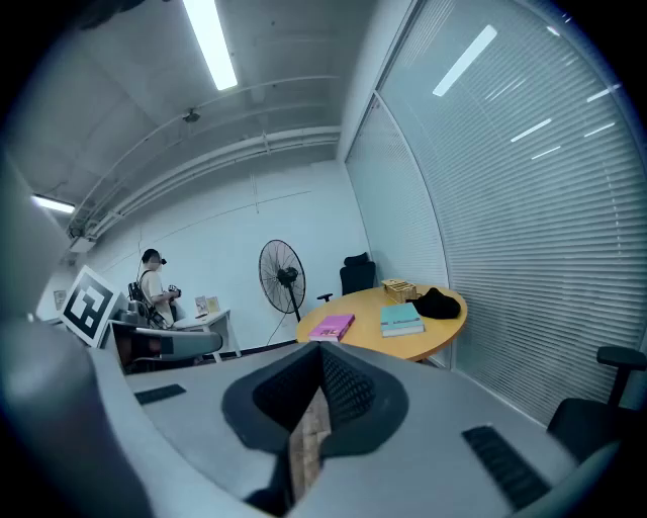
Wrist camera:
the pink book/pixel column 364, row 158 farther from lens	pixel column 364, row 158
d(pixel column 298, row 289, pixel column 295, row 269)	22cm
pixel column 212, row 292 distance to camera	187cm
teal book pixel	column 403, row 320
